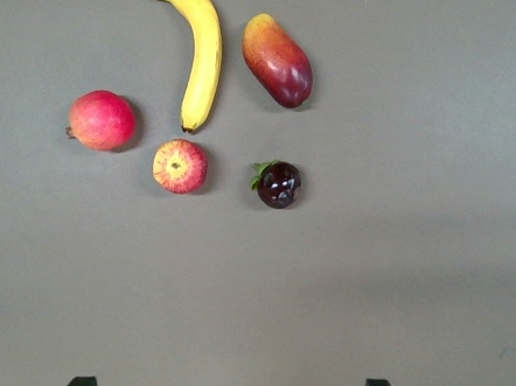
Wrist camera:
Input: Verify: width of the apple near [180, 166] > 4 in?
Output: no
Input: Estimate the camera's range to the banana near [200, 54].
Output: around 57 cm
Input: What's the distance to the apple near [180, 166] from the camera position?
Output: around 56 cm
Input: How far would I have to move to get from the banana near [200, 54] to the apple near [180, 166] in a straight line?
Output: around 14 cm
